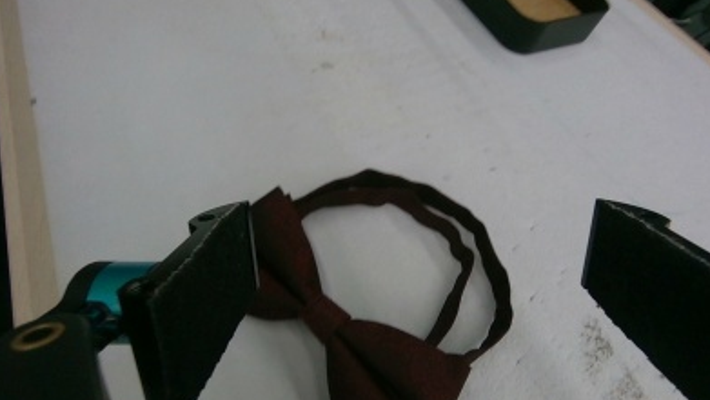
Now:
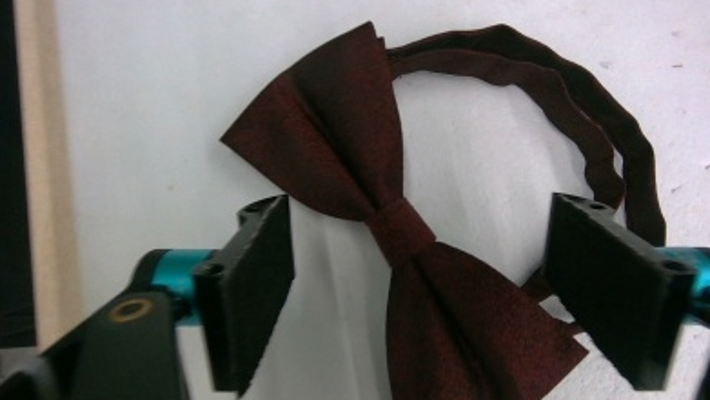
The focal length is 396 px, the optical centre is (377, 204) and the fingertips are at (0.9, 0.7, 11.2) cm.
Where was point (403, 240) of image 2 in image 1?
[326, 321]
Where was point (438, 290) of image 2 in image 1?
[361, 353]
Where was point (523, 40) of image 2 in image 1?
[384, 175]
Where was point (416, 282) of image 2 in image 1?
[341, 349]
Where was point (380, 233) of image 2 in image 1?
[309, 320]
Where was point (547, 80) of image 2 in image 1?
[406, 197]
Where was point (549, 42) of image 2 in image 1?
[404, 171]
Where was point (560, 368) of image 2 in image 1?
[455, 385]
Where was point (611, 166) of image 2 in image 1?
[461, 242]
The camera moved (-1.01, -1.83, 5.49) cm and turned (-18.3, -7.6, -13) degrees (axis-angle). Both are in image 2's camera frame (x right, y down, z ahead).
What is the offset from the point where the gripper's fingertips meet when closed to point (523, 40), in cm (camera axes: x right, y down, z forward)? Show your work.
Match in image 1: (384, 175)
Lens distortion: small
Corrected for the turn = (384, 175) rotated by (18.3, 7.6, 13) degrees = (462, 49)
Shift in x = 462 − 523 = -61 px
Pixels from centre = 462 − 377 = 85 px
Depth = (focal length × move right − pixels from centre × move ahead) / shift = (396 × (-1.01) − 85 × 5.49) / (-61) = (-399.96 − 466.65) / (-61) = -866.61 / (-61) = 14.2 cm
Right of the camera = (x − centre x) × depth / focal length = (523 − 377) × 14.2 / 396 = 5.2 cm
Down from the camera = (y − centre y) × depth / focal length = (40 − 204) × 14.2 / 396 = -5.9 cm
From the fingertips = (right, down, depth) − fingertips = (5.2, -5.9, 14.2) − (0.9, 0.7, 11.2) = (4.3, -6.6, 3.0) cm
Would the fingertips close on that exact spot? no
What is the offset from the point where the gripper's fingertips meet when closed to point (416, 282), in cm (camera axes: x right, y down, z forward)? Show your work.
Match in image 1: (341, 349)
Lens distortion: small
Corrected for the turn = (341, 349) rotated by (18.3, 7.6, 13) degrees = (378, 212)
Shift in y = 212 − 282 = -70 px
Pixels from centre = 212 − 204 = 8 px
Depth = (focal length × move down − pixels from centre × move ahead) / shift = (396 × (-1.83) − 8 × 5.49) / (-70) = (-724.68 − 43.92) / (-70) = -768.6 / (-70) = 11.0 cm
Right of the camera = (x − centre x) × depth / focal length = (416 − 377) × 11.0 / 396 = 1.1 cm
Down from the camera = (y − centre y) × depth / focal length = (282 − 204) × 11.0 / 396 = 2.2 cm
From the fingertips = (right, down, depth) − fingertips = (1.1, 2.2, 11.0) − (0.9, 0.7, 11.2) = (0.2, 1.5, -0.2) cm
Would the fingertips close on that exact spot? maybe
